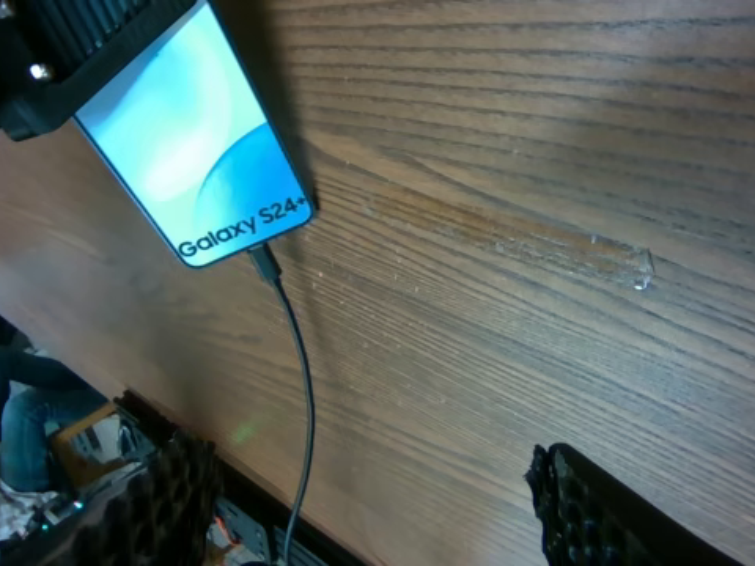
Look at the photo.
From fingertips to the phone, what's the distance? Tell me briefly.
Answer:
Around 18.9 cm, I'd say.
